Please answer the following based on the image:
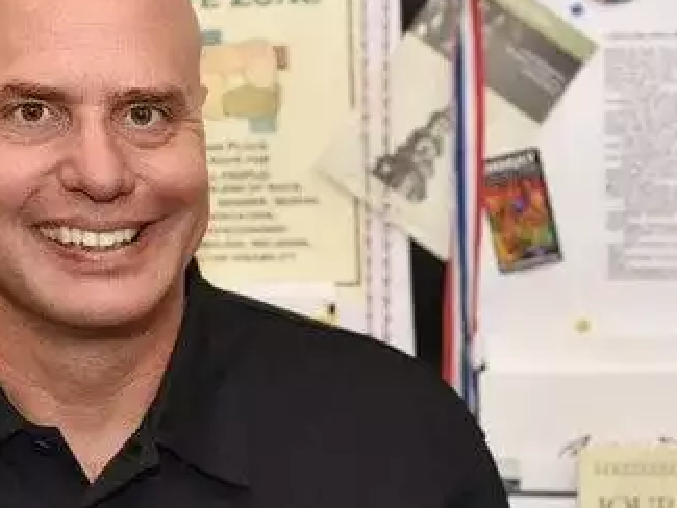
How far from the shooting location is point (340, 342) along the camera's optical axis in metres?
1.13

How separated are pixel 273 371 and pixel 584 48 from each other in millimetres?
436

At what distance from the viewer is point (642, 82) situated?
135 centimetres

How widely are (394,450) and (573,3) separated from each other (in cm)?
47

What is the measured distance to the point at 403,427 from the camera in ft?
3.54

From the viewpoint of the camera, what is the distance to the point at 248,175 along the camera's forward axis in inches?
54.0

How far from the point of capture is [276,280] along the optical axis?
137cm

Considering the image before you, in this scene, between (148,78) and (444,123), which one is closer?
(148,78)

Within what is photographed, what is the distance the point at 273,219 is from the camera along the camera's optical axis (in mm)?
1372

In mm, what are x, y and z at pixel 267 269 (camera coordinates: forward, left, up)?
(1373, 61, -13)

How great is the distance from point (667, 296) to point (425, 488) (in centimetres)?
38

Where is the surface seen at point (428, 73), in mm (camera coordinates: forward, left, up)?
(1362, -74, 152)

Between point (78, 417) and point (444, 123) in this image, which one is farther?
point (444, 123)

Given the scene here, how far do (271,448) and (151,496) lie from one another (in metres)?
0.09

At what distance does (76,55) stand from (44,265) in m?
0.13

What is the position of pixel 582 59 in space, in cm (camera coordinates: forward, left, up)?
(135, -20, 16)

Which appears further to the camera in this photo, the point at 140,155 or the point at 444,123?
the point at 444,123

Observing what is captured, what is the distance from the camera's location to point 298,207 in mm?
1371

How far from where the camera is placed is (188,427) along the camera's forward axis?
1013 mm

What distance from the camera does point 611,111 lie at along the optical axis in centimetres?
135

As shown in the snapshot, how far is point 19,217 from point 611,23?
0.60 m
